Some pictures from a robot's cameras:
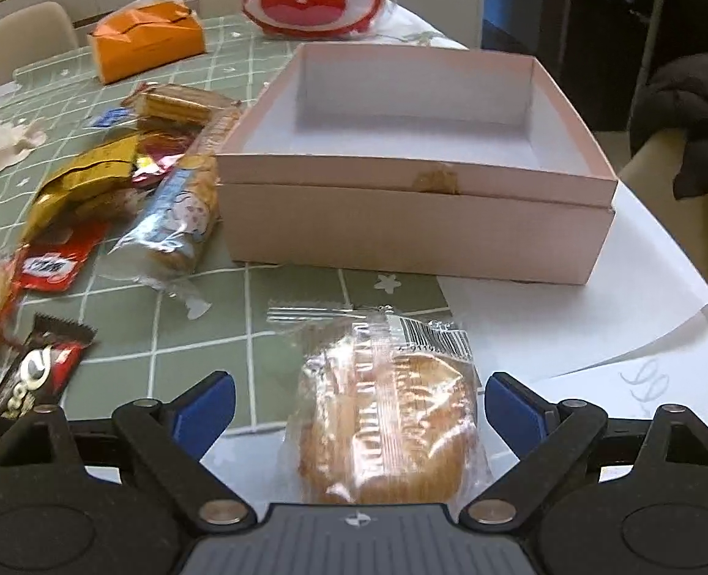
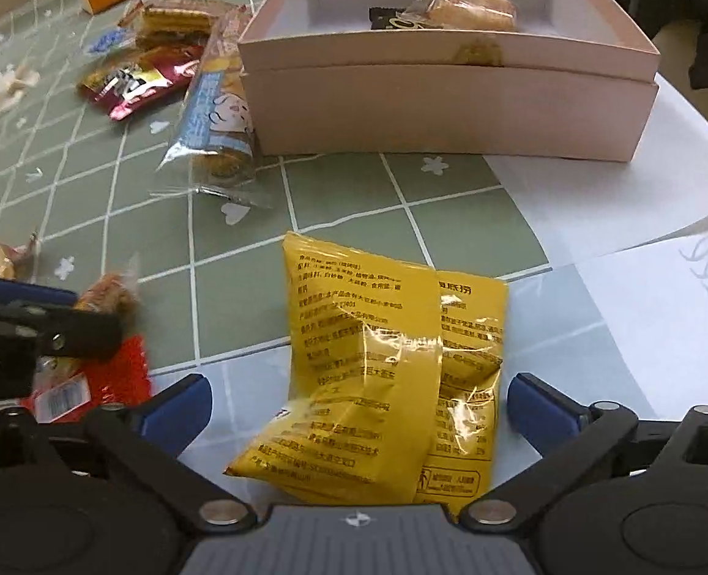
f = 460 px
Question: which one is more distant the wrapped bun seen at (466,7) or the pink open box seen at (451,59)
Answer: Looks like the wrapped bun.

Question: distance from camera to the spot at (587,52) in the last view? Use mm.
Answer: Depth: 163 millimeters.

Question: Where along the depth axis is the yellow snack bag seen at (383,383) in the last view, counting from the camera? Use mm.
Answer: 127 millimeters.

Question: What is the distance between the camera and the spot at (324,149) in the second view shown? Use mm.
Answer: About 225 millimeters.

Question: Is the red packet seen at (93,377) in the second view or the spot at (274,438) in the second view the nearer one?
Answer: The closer one is the spot at (274,438) in the second view.

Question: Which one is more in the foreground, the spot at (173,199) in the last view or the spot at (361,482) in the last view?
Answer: The spot at (361,482) in the last view sits closer.

